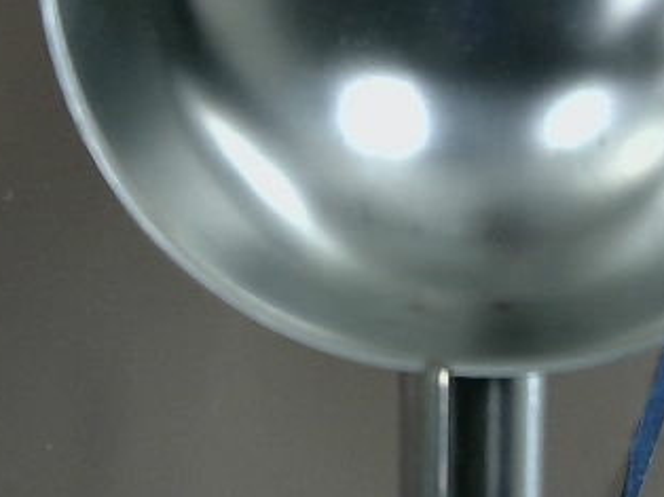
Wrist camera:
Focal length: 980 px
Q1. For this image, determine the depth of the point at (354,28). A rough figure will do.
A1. 126 millimetres.

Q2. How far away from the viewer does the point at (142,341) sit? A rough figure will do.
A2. 372 millimetres.

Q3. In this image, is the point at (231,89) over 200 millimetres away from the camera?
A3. No.

